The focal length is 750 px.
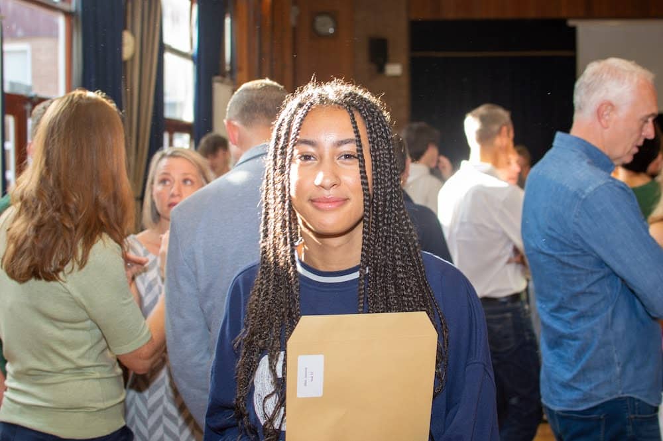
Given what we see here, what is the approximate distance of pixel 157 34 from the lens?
6957mm

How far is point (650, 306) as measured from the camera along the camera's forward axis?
1939 mm

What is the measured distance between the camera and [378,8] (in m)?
11.0

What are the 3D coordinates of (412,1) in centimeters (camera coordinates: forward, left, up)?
(1106, -119, 323)

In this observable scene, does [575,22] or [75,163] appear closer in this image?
[75,163]

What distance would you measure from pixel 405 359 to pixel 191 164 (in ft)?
6.66

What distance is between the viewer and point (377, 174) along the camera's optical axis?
1.28 metres

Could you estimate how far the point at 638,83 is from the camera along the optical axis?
2.19 metres

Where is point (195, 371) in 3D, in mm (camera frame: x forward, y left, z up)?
(2021, 365, -406)

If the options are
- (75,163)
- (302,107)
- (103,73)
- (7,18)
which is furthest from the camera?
(103,73)

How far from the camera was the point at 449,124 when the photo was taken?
11.3 metres

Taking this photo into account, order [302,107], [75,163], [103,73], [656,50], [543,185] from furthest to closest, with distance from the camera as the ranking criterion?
1. [656,50]
2. [103,73]
3. [543,185]
4. [75,163]
5. [302,107]

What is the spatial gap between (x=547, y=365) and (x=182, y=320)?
3.48 feet

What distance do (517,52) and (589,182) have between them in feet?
31.6

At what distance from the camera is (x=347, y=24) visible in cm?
1065

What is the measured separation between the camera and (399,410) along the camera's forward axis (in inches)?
44.9

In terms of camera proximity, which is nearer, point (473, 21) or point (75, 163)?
point (75, 163)

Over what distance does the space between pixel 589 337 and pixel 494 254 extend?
4.70 feet

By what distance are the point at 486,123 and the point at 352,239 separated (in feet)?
8.49

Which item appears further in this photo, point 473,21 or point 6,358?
point 473,21

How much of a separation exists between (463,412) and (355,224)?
1.17 feet

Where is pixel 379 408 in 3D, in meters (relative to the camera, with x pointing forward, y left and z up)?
(1.13, -0.07, -0.28)

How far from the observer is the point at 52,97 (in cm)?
559
